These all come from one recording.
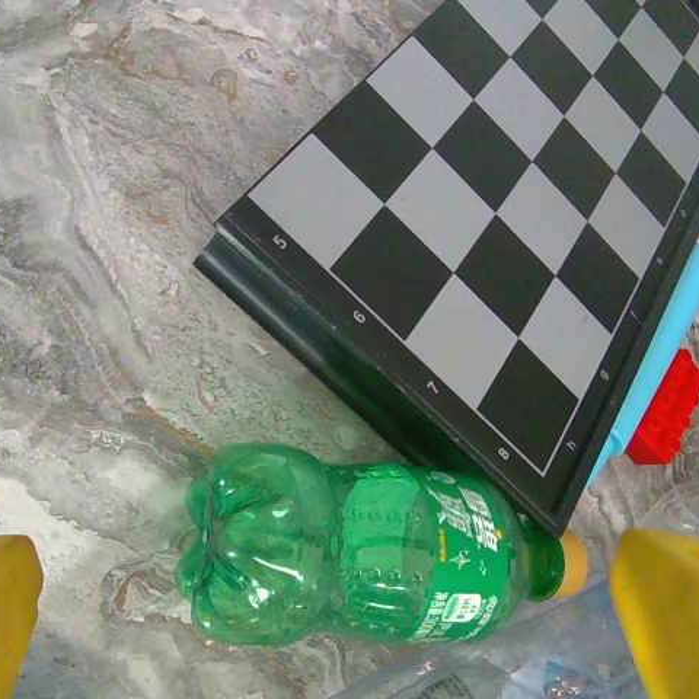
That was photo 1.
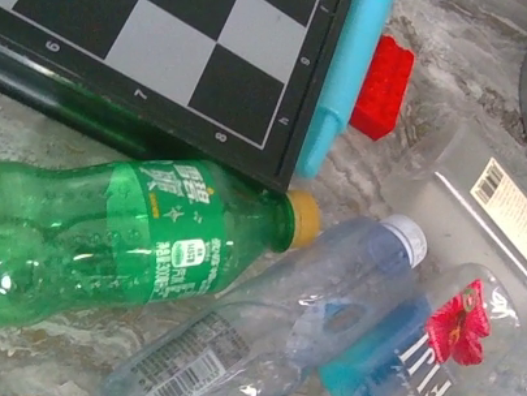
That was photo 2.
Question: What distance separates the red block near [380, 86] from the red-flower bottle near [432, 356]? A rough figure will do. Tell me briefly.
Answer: Looks like 17 centimetres.

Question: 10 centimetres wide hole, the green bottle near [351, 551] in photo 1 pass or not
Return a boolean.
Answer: True

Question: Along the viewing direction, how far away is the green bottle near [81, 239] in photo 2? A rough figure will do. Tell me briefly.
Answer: Around 18 centimetres.

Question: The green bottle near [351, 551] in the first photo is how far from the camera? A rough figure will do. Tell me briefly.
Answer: Roughly 17 centimetres from the viewpoint.

